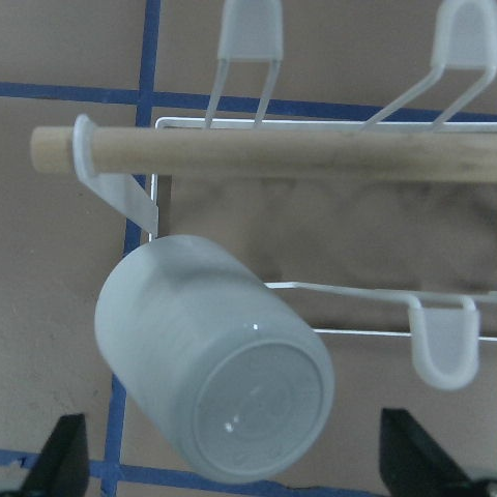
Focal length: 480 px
(1) How far to the side of the end effector does the grey IKEA cup located at 213,363 lie?
Solution: 6 millimetres left
